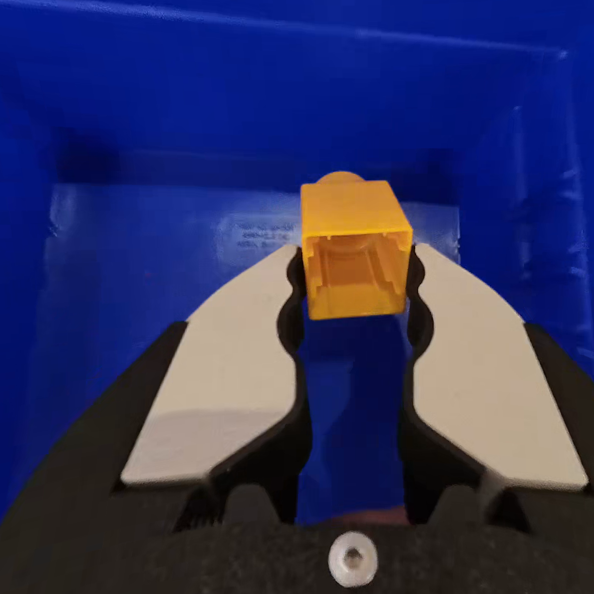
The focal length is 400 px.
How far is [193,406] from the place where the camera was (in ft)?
0.254

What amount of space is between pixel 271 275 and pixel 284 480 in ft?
0.170

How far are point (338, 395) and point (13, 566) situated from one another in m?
0.131

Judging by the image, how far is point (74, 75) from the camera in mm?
150

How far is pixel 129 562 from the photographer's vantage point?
0.178ft

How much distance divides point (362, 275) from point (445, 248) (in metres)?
0.086

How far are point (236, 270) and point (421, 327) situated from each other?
10.9 cm

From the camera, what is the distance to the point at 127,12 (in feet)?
0.399

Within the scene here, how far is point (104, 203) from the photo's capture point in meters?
0.193

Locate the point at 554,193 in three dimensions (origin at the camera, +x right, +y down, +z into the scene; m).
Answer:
(0.083, -0.033, 0.116)

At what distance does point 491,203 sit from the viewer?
15.5 centimetres

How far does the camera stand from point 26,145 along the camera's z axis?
0.176 m

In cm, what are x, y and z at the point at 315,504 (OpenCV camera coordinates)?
(1.0, 8.7, 17.3)

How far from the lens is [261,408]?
0.075m

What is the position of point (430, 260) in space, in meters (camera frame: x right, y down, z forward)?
(0.039, -0.010, 0.110)

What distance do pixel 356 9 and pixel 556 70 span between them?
6.7 cm

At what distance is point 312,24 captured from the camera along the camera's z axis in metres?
0.118
